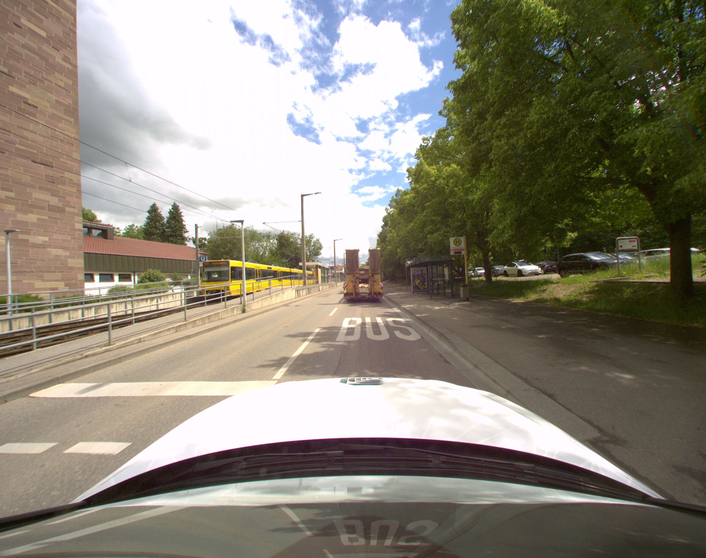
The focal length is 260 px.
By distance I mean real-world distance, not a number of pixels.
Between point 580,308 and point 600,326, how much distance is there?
335 centimetres

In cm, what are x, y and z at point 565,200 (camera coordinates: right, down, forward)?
(640, -235, 816)

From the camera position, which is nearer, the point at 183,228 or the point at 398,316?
the point at 398,316

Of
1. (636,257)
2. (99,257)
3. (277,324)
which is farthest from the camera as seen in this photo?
(99,257)

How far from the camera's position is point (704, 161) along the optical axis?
3163 mm

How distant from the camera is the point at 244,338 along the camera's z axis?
23.0ft

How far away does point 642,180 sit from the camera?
17.8 ft

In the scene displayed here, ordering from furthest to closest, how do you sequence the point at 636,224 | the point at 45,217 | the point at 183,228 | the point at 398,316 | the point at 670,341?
the point at 183,228
the point at 45,217
the point at 398,316
the point at 636,224
the point at 670,341

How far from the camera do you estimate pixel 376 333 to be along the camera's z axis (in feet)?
24.2

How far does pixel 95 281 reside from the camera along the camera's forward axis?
78.9ft

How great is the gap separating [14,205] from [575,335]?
2968 centimetres

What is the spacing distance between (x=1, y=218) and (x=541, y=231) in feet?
95.8

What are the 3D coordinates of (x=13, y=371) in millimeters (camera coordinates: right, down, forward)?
(-5589, 1502, 4289)

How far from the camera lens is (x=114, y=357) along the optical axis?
5029mm

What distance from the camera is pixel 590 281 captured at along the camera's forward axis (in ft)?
41.3

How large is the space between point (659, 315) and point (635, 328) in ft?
6.10

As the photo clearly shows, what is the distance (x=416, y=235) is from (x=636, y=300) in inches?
489

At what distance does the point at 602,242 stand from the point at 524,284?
86.4 ft

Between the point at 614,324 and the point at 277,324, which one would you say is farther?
the point at 277,324

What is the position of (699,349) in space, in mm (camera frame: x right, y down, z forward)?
(5525, 1151, 4277)

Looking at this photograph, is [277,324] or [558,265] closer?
[277,324]

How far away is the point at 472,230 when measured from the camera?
16.6 meters

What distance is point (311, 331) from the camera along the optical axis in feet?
25.6
